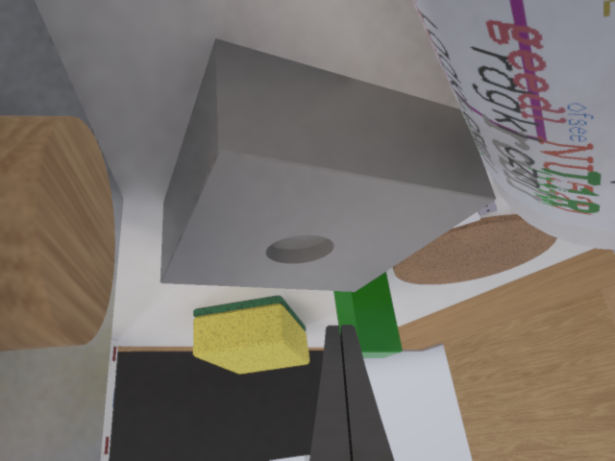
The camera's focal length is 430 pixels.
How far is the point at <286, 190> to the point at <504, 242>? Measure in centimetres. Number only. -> 19.4
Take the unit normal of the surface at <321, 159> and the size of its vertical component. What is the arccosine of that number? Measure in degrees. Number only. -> 90
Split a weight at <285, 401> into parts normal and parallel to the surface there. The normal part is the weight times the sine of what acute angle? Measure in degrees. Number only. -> 0
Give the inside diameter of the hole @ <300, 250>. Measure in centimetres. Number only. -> 2.5
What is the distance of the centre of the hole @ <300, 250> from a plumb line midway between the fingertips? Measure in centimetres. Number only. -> 1.3
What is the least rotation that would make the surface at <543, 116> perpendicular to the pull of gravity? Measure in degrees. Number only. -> 43
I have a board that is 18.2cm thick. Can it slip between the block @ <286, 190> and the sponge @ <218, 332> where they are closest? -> No.
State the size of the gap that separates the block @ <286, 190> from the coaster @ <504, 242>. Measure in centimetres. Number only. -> 5.6
